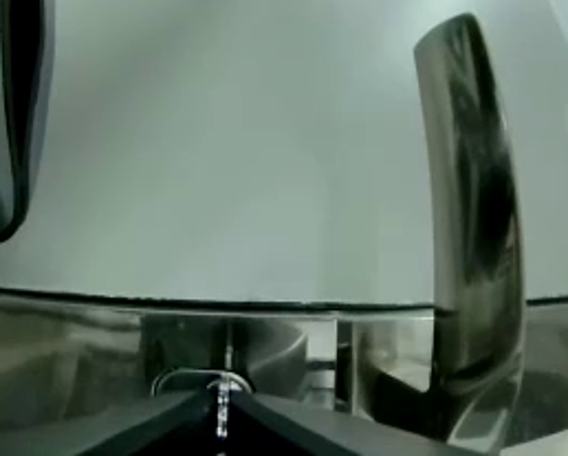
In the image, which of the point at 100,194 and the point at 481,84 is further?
the point at 100,194

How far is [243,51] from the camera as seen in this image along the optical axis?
6.44 inches

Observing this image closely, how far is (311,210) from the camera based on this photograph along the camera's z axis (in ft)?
0.500

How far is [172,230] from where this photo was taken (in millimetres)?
144

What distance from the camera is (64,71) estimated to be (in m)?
0.151

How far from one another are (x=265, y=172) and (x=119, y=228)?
73mm

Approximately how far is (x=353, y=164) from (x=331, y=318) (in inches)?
2.87

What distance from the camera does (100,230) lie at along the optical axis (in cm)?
14.0

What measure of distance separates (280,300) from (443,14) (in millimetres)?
202

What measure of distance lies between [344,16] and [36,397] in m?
0.257

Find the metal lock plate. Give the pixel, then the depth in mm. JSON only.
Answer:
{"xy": [47, 346], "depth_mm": 121}

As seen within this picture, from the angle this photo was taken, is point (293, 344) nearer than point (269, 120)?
Yes

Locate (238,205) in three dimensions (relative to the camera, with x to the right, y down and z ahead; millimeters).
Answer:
(-20, -10, 149)

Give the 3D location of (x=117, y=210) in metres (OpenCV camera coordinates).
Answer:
(-0.077, -0.008, 0.142)

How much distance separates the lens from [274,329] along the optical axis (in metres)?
0.131

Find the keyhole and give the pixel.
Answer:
(197, 384)

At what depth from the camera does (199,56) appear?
6.32 inches

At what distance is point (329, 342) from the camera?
0.131 m
